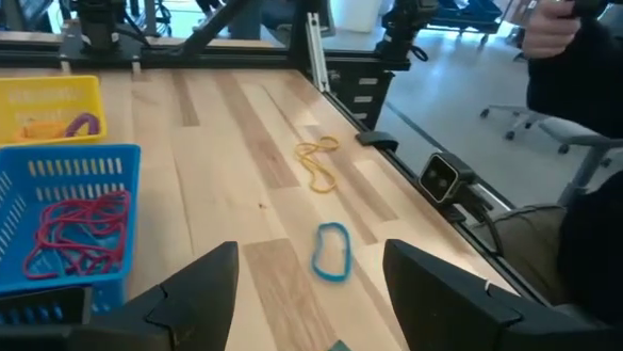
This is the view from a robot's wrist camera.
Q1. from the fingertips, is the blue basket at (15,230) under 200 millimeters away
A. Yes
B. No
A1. B

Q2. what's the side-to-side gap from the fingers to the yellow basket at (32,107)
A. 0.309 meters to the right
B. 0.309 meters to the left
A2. B

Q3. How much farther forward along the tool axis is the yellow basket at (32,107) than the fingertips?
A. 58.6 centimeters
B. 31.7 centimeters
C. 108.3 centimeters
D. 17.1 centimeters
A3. B

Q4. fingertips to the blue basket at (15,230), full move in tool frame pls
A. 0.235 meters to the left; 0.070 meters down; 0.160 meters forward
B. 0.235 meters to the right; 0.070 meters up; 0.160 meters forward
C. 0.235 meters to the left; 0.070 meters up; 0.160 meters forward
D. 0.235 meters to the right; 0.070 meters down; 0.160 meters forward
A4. A

